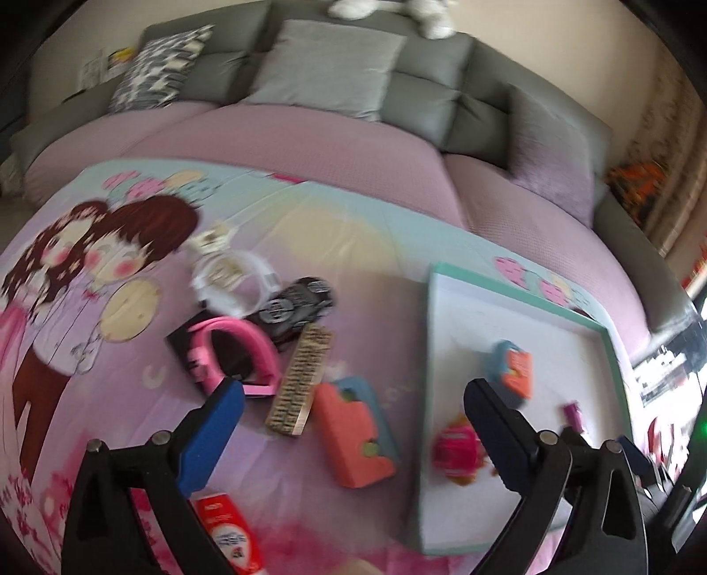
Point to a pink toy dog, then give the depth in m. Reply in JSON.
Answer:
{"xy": [455, 447], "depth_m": 0.133}

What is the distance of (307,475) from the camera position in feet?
0.462

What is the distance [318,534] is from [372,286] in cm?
20.0

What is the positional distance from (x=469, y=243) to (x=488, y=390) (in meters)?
0.287

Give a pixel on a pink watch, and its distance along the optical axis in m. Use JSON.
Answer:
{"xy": [234, 354], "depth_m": 0.153}

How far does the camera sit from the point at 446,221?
40.8cm

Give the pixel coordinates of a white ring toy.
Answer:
(230, 279)

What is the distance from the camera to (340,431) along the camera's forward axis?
0.147 meters

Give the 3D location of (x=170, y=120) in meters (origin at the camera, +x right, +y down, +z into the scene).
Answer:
(-0.535, -0.544, 0.524)

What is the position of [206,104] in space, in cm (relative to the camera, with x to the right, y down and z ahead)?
(-52.8, -72.6, 67.8)

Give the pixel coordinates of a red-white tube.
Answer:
(230, 535)

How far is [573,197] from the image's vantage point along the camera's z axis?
0.622 metres

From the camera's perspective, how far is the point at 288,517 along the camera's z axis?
0.396 ft

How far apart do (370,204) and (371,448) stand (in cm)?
29.0

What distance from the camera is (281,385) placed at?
0.535 feet

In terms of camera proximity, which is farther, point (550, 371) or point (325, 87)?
point (325, 87)

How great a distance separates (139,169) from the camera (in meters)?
0.293

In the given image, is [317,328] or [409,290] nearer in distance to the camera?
[317,328]

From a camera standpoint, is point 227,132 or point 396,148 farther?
point 396,148

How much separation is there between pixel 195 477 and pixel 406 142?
2.424 ft

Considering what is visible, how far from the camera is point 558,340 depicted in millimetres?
253

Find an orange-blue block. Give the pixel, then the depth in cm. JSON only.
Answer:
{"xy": [354, 425], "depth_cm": 15.1}

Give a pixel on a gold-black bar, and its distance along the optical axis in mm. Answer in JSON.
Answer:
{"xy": [303, 381], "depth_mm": 168}
